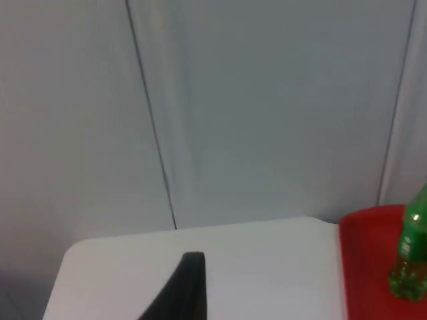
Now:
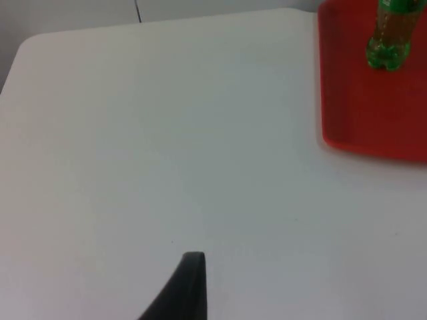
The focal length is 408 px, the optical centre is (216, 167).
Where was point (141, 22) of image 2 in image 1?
[176, 229]
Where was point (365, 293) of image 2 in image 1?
out of view
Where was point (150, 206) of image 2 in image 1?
out of view
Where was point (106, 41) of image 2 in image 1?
[144, 249]
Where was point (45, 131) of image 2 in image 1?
out of view
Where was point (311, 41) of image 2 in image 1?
[335, 257]
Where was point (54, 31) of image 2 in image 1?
[98, 236]
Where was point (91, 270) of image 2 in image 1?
out of view
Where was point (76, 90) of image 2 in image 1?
[115, 308]
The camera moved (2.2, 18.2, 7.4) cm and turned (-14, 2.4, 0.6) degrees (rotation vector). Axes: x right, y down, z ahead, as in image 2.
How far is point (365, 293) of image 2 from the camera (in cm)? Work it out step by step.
In image 1: out of view, so can't triangulate
Depth by eye ≈ 40.0 cm
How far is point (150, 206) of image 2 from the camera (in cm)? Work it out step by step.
In image 1: out of view, so can't triangulate
Depth by eye ≈ 48.3 cm
